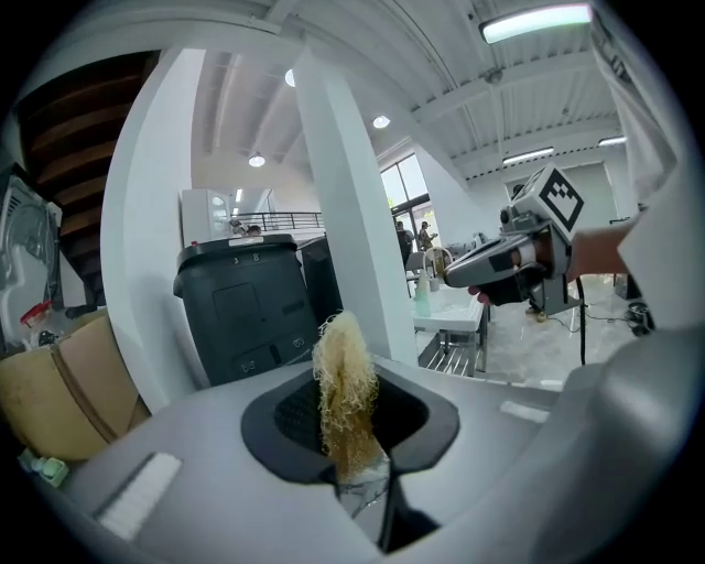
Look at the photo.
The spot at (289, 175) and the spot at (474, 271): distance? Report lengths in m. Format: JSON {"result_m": 5.89}
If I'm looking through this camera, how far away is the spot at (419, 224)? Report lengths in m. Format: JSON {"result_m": 5.38}
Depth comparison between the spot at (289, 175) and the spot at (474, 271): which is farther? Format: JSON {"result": "spot at (289, 175)"}
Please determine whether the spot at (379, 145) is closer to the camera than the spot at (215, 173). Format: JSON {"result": false}
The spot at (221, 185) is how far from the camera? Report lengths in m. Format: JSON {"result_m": 3.49}
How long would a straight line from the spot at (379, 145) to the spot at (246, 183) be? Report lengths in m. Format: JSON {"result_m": 4.13}
